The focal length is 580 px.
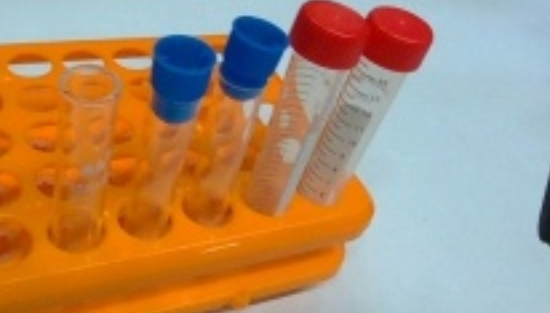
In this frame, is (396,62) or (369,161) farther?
(369,161)

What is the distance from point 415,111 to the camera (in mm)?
373

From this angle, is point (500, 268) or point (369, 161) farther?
point (369, 161)

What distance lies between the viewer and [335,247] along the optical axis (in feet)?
0.772

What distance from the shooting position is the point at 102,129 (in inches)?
5.69

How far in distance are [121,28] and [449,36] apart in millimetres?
260

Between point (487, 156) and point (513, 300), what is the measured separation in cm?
10.3

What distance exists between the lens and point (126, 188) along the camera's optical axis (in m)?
0.196

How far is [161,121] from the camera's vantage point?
0.152m

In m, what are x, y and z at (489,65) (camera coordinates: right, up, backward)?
(0.157, 0.068, -0.446)

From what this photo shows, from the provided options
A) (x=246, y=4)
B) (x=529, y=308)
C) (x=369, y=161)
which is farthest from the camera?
(x=246, y=4)

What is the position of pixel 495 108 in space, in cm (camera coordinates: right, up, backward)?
(14.4, 3.3, -40.1)

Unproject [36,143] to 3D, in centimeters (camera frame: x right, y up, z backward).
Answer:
(-8.8, 0.5, -20.5)

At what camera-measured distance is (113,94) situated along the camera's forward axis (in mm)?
140

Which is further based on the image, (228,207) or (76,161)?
(228,207)

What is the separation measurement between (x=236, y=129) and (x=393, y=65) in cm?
5.0

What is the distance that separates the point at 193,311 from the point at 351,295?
0.243ft

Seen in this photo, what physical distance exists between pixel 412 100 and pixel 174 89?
26.5cm

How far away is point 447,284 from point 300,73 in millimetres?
148

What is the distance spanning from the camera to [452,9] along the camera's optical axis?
0.510 meters

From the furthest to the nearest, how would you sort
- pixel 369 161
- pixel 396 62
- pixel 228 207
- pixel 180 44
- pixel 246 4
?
pixel 246 4, pixel 369 161, pixel 228 207, pixel 396 62, pixel 180 44

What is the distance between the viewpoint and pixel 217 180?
0.187 meters

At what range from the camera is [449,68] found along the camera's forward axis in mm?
427
